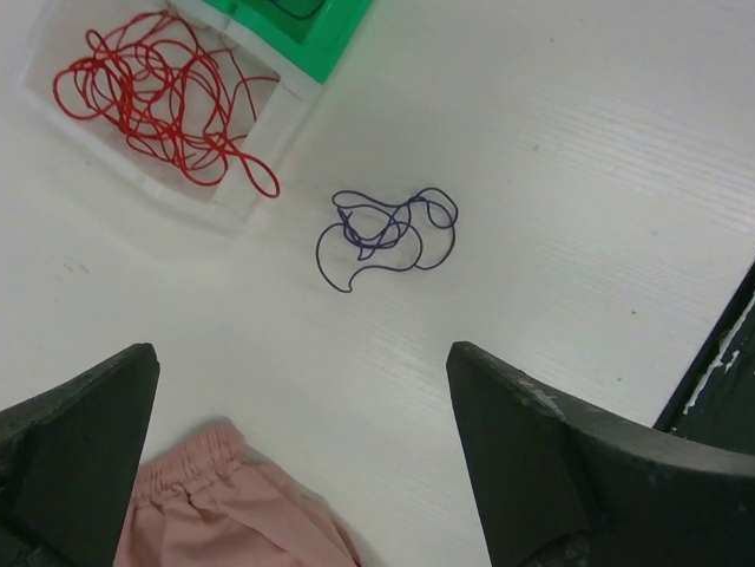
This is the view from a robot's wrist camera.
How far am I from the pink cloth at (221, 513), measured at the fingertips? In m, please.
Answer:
My estimate: 0.302 m.
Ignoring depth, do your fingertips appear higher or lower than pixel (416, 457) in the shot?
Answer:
The fingertips are higher in the shot.
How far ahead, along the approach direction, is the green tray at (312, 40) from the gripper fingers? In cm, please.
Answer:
Approximately 24.9 cm.
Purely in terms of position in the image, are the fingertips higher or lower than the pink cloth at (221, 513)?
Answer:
In the image, the fingertips appear higher than the pink cloth at (221, 513).
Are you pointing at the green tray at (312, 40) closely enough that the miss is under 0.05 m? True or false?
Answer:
True.
